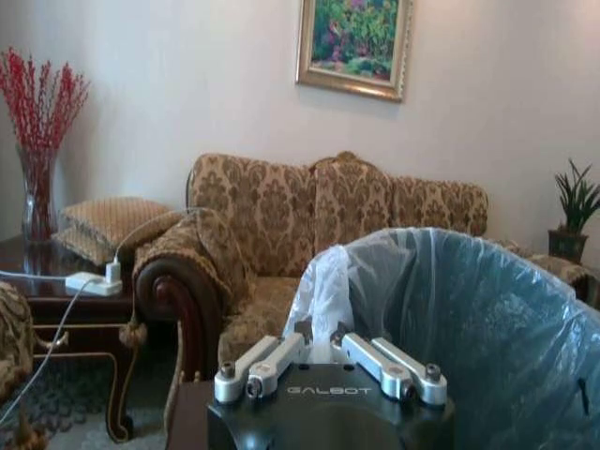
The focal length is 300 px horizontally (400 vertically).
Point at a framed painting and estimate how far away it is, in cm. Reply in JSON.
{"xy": [355, 42], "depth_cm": 207.1}
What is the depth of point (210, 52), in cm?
188.8
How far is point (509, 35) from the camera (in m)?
2.332
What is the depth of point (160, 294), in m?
1.117
